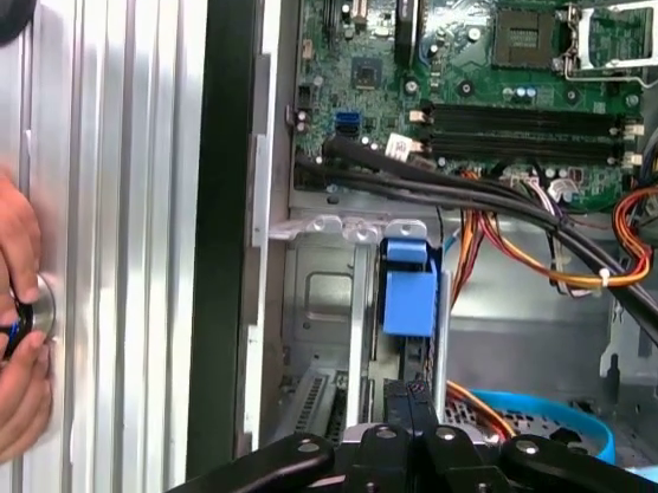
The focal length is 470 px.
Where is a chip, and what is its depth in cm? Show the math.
Pixel: (524, 31)
Edge pixels: (495, 37), (552, 40)
Size in pixels = sqrt((552 - 495)**2 + (40 - 37)**2) = 57 px
Real size ~ 4.0 cm
Distance from the camera = focal length * real size / size in pixels = 470 * 4.0 / 57 = 33.0 cm
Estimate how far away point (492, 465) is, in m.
0.107
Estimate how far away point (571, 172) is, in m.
0.325
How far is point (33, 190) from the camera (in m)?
0.356
